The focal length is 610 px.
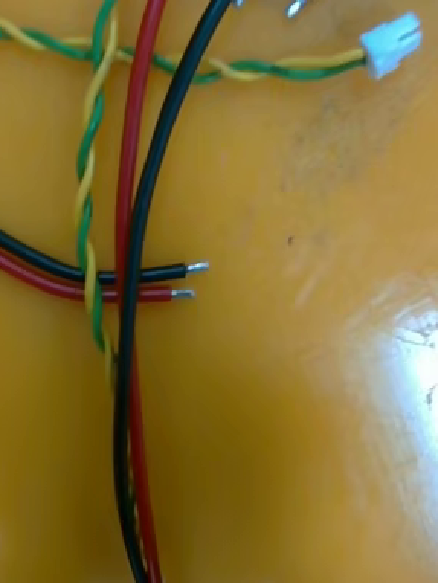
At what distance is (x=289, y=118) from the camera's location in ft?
0.24

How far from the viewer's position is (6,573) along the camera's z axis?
8.7 centimetres

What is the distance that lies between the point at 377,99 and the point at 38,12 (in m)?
0.04

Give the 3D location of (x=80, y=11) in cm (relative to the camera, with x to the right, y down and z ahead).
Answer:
(-1.6, -3.1, 6.9)

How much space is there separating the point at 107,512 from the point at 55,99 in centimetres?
5.6

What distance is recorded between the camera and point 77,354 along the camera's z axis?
7.9cm

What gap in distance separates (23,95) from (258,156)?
0.03 meters

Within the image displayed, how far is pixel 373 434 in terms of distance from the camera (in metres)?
0.08

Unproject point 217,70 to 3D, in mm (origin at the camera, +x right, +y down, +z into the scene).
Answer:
(0, -25, 71)

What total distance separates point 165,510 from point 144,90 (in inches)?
2.23

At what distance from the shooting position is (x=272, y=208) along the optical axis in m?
0.08

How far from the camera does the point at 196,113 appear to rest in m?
0.07

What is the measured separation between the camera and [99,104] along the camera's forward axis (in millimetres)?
71

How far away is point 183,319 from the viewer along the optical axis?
0.08 m

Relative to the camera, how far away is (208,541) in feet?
0.28

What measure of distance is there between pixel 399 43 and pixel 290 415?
0.05 metres

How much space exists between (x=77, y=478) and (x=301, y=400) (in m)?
0.03

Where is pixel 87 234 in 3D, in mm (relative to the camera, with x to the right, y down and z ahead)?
(-16, -7, 75)
